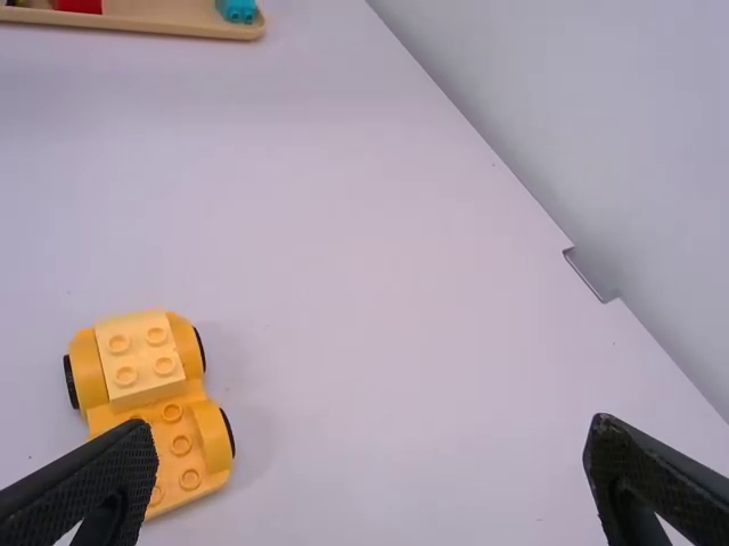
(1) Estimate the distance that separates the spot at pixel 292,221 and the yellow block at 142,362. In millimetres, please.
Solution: 165 millimetres
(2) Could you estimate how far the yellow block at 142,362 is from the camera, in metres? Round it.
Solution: 0.20 metres
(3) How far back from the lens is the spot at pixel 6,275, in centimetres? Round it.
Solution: 24 centimetres
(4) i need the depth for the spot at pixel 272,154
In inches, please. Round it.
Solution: 15 inches
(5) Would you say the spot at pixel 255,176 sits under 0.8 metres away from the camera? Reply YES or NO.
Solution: YES
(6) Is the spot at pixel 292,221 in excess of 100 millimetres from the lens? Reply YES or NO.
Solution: YES
